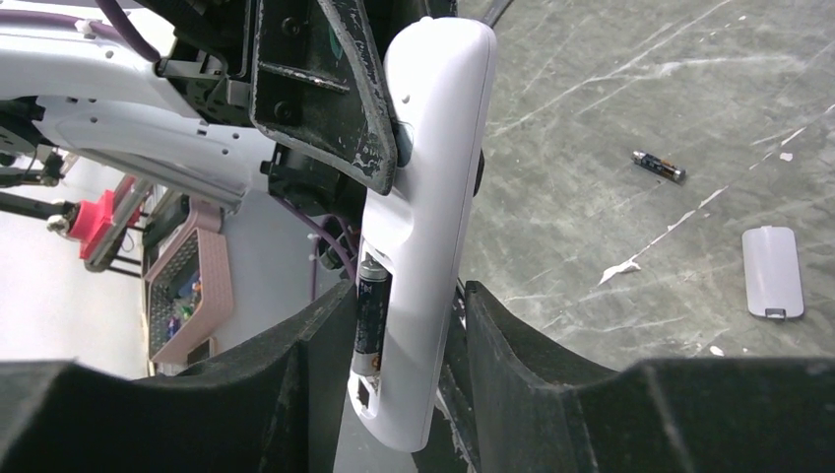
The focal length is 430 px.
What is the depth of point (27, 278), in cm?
238.2
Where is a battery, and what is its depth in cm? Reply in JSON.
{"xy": [372, 285], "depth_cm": 14.0}
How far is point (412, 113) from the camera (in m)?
0.115
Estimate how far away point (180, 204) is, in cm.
77.8
